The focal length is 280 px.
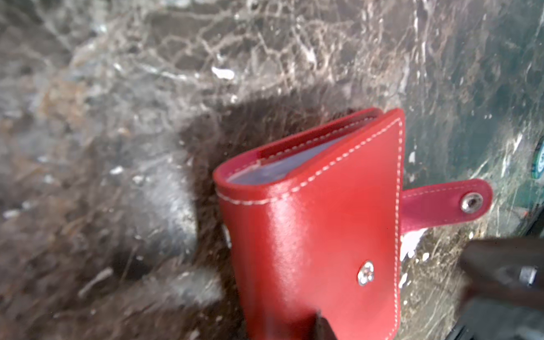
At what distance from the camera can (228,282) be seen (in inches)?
3.52

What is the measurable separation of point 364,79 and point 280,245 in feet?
0.237

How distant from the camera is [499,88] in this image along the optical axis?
186mm

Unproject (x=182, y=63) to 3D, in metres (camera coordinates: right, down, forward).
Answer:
(-0.022, -0.025, 0.070)

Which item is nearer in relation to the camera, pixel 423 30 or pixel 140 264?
pixel 140 264

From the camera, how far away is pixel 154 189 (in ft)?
0.235

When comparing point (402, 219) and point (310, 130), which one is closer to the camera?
point (310, 130)

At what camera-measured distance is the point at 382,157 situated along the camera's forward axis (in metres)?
0.093

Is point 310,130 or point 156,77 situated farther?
point 310,130

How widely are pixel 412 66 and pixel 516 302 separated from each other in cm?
9.3

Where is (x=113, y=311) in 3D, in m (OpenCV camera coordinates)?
(-0.040, 0.034, 0.071)

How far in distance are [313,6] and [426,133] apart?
0.296 feet

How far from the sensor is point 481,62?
6.44 inches

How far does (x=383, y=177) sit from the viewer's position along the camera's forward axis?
0.317ft

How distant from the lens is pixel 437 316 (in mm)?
195

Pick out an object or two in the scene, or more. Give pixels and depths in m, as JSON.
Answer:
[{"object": "card holder", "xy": [316, 235], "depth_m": 0.078}]

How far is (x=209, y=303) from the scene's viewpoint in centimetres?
8.7

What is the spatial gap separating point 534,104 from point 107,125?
1.046 ft
